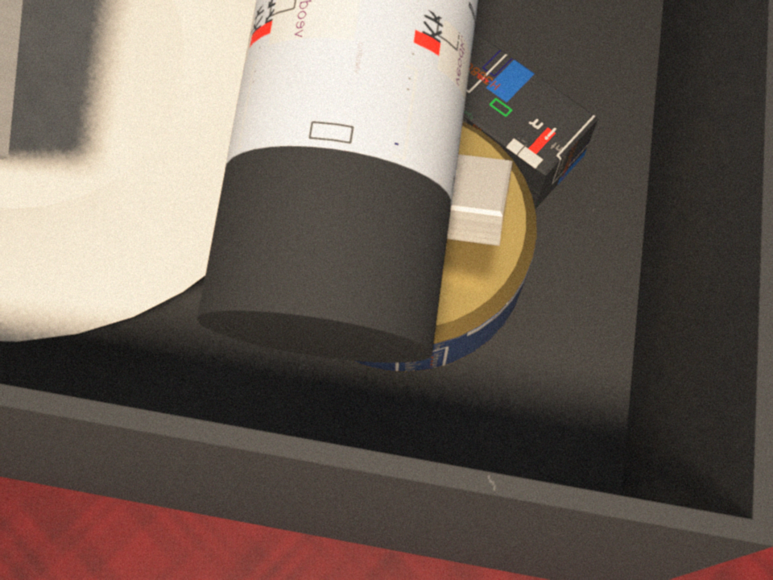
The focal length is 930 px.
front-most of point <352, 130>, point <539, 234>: point <352, 130>
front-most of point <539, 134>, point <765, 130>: point <765, 130>
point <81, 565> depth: 29.1 cm
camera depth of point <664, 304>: 28.1 cm
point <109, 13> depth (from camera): 30.8 cm
